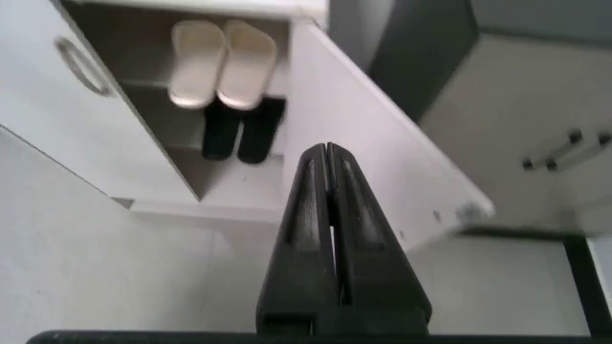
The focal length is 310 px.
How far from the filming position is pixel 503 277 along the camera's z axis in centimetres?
110.3

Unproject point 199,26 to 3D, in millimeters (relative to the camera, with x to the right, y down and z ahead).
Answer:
(-203, -281, 610)

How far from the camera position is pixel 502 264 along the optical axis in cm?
111.6

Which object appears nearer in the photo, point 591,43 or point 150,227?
point 591,43

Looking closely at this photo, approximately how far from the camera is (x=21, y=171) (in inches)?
44.30

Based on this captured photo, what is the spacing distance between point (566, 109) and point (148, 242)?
114.0 centimetres

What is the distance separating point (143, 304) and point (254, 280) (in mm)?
353

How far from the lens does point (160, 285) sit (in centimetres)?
101.0

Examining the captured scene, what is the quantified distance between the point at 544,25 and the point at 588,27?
6.4cm

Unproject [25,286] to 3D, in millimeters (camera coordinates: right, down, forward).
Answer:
(-877, 368, 985)

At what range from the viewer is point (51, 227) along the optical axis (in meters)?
1.056

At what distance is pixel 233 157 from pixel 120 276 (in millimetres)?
535

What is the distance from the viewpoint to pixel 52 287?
988 millimetres

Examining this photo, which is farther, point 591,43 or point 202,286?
point 202,286

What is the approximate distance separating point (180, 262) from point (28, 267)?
47.8cm

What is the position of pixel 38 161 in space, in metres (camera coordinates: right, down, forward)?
(-0.966, -0.033, 1.139)

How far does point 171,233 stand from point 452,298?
0.986m

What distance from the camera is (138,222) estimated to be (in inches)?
42.01

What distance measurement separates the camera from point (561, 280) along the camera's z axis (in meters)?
1.111

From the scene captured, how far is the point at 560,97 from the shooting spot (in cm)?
44.7
